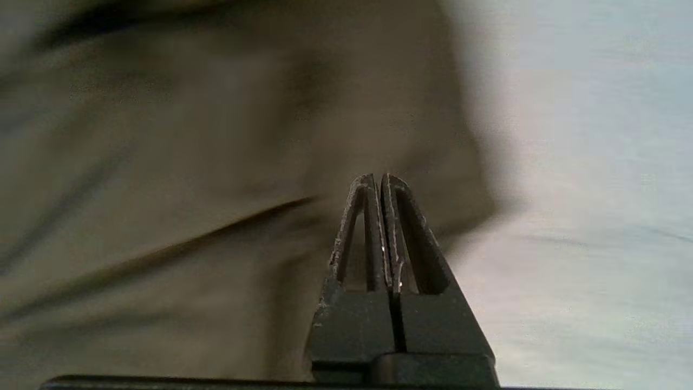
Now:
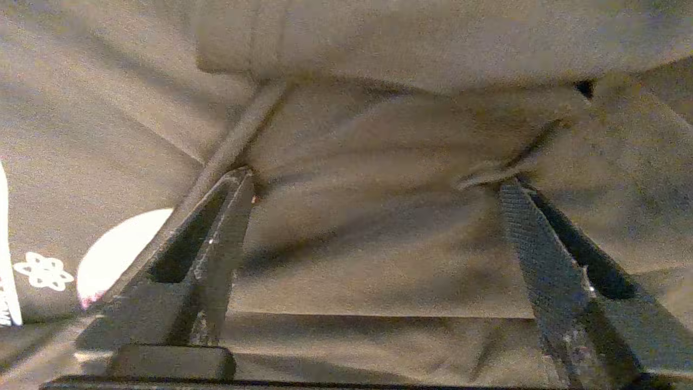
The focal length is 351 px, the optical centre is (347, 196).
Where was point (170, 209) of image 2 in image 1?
out of view
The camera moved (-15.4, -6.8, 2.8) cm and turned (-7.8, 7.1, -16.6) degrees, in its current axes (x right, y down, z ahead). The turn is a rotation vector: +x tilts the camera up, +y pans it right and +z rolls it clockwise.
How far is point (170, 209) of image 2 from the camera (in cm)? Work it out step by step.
Same point in image 1: out of view, so can't triangulate
Estimated depth ≈ 12.7 cm
